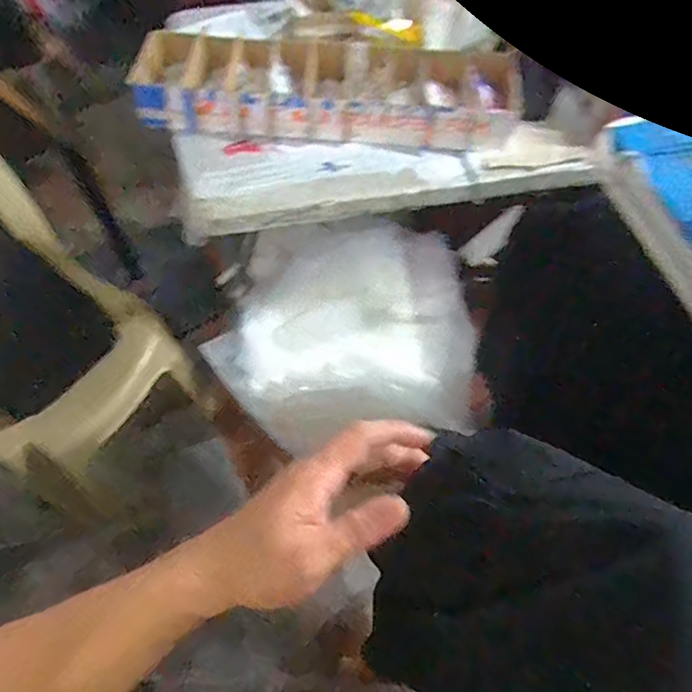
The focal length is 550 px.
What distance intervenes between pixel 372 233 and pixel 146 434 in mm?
762

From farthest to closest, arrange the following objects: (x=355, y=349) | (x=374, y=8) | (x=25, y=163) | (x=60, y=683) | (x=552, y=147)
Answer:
1. (x=25, y=163)
2. (x=355, y=349)
3. (x=374, y=8)
4. (x=552, y=147)
5. (x=60, y=683)

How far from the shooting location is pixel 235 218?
0.851m

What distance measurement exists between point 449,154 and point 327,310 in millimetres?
483

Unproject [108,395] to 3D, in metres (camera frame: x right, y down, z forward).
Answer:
(-0.474, 0.100, 1.091)

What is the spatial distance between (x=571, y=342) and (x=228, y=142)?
0.645m

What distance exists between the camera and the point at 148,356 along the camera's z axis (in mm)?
1107

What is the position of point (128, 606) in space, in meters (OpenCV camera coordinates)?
(-0.119, 0.142, 0.298)

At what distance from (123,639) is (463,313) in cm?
109.2

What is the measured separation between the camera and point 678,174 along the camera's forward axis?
531mm

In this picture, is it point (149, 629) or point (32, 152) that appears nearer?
point (149, 629)

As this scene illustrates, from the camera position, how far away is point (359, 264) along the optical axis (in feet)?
4.277

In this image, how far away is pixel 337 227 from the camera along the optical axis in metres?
1.293

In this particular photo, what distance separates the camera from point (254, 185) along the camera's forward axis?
2.864ft

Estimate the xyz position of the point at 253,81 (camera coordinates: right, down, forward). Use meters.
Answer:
(-0.168, -0.481, 0.991)

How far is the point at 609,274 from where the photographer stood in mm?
775

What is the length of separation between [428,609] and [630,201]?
452mm

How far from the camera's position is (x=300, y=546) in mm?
283

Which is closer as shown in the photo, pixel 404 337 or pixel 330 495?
pixel 330 495

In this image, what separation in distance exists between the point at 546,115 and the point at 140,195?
1.271 metres

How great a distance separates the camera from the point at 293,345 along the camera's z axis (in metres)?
1.244

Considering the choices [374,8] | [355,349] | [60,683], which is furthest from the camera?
[355,349]

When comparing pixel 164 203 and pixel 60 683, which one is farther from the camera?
pixel 164 203
